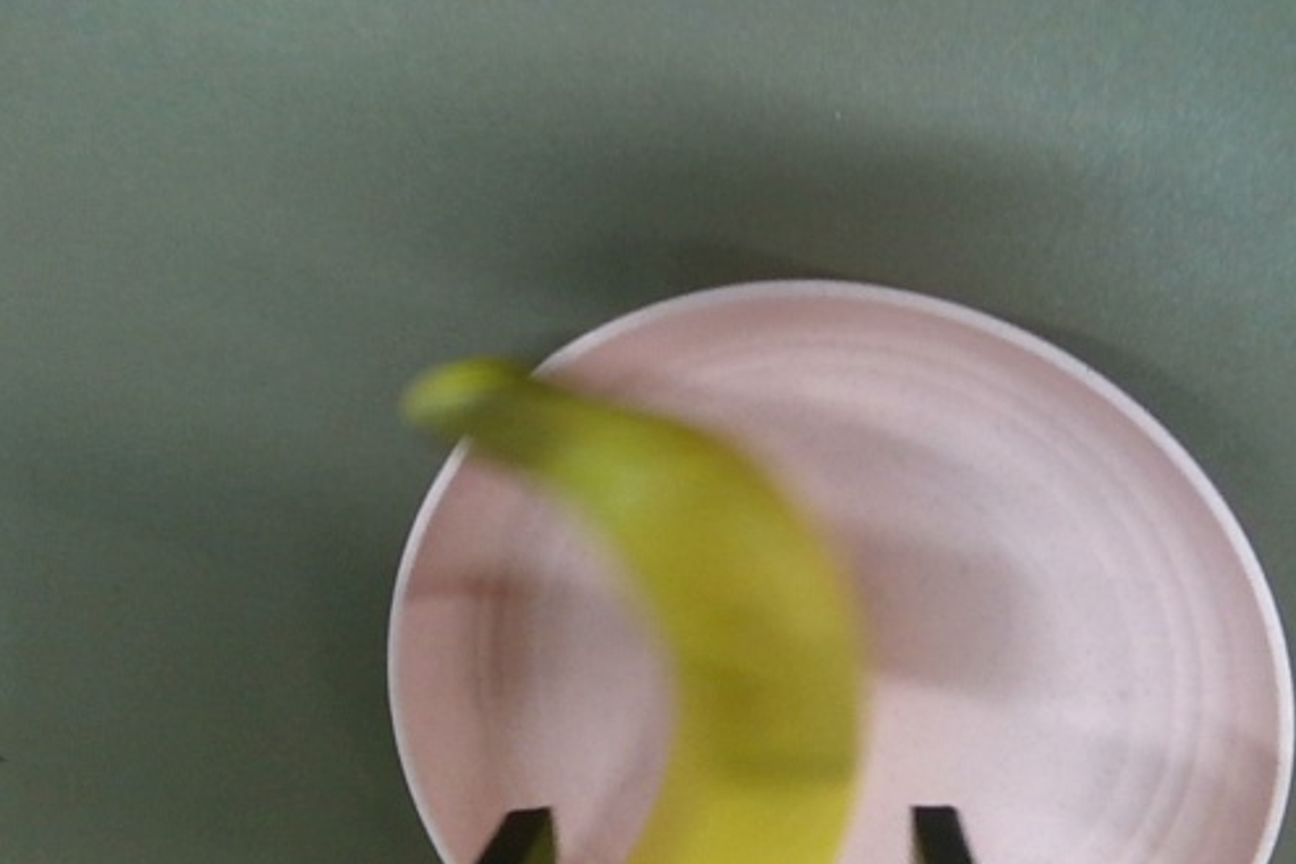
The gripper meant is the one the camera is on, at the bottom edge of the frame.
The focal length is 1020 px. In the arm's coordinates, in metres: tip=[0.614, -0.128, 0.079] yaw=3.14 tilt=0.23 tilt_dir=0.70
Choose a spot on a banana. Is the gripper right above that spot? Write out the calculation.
Banana: at (718, 729)
Spot straight below the gripper: (784, 724)
Offset right in the picture ≈ -0.014 m
Offset up in the picture ≈ -0.001 m
Picture right, in the arm's axes = (cos(yaw), sin(yaw)) = (cos(3.14), sin(3.14)) = (-1.000, 0.002)
Picture up, in the arm's axes = (-sin(yaw), cos(yaw)) = (-0.002, -1.000)
Move = offset right * picture right + offset up * picture up = -0.014 * (-1.000, 0.002) + (-0.001) * (-0.002, -1.000) = (0.014, 0.001) m
Goal = tip + move = (0.614, -0.128) + (0.014, 0.001) = (0.628, -0.127) m
Length of the move = sqrt(0.014^2 + 0.001^2) = 0.014 m
Lined up (within 0.02 m)? 0.014 < 0.02, so yes
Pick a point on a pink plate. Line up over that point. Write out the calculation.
Pink plate: at (1082, 621)
Spot straight below the gripper: (784, 724)
Offset right in the picture ≈ 0.061 m
Offset up in the picture ≈ 0.017 m
Picture right, in the arm's axes = (cos(yaw), sin(yaw)) = (cos(3.14), sin(3.14)) = (-1.000, 0.002)
Picture up, in the arm's axes = (-sin(yaw), cos(yaw)) = (-0.002, -1.000)
Move = offset right * picture right + offset up * picture up = 0.061 * (-1.000, 0.002) + 0.017 * (-0.002, -1.000) = (-0.061, -0.017) m
Goal = tip + move = (0.614, -0.128) + (-0.061, -0.017) = (0.553, -0.145) m
Length of the move = sqrt((-0.061)^2 + (-0.017)^2) = 0.063 m
Lined up before moving (within 0.02 m)? 0.063 >= 0.02, so no
